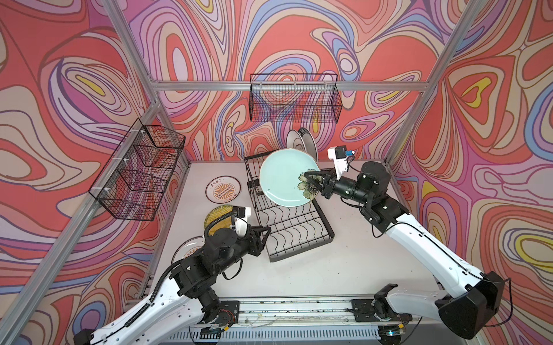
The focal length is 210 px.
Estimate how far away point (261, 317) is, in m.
0.75
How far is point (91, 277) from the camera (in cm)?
63.5
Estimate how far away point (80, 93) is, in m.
0.60
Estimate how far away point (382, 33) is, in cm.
79.2
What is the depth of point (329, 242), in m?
0.90
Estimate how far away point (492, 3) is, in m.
0.66
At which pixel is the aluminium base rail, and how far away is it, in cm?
(312, 320), 74.4 cm
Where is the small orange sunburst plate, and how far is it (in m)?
(221, 189), 1.098 m
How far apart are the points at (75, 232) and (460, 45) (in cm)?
137.7
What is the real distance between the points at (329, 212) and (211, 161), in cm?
74.8
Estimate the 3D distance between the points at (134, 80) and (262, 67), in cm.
51.0
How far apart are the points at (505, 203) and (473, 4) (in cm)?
65.4
